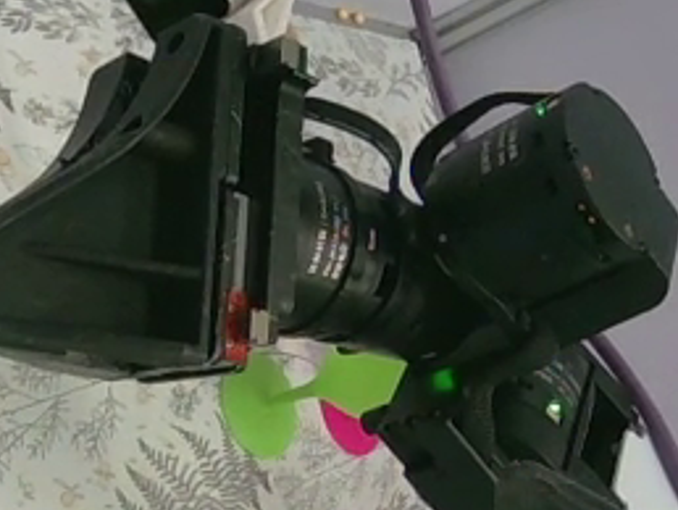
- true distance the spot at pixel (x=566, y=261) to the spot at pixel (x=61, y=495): 14 inches
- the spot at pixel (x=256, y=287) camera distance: 11 inches
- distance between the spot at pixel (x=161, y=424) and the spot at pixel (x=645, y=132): 22 inches
